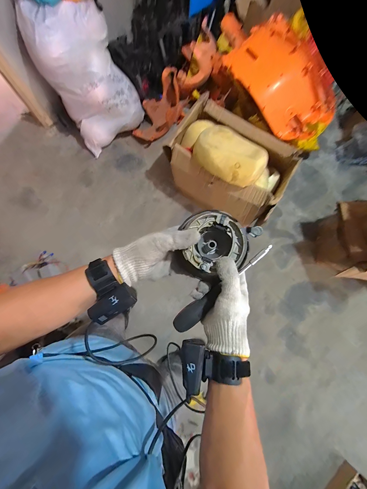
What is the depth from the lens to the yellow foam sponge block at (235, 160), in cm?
104.4
